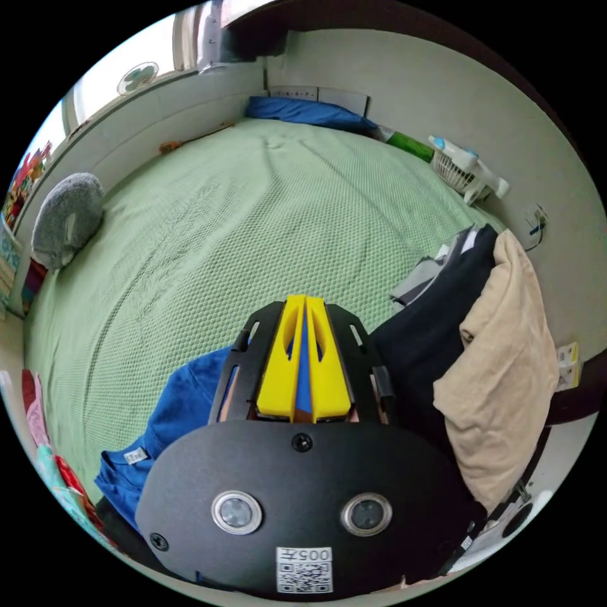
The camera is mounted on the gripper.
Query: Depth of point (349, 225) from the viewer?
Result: 0.33 meters
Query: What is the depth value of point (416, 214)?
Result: 0.37 meters
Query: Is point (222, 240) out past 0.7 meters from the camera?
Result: No
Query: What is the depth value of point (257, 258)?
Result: 0.30 meters
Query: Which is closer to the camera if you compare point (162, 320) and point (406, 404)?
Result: Point (406, 404)
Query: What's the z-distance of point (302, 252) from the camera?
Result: 0.30 meters
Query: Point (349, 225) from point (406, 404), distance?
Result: 0.32 meters
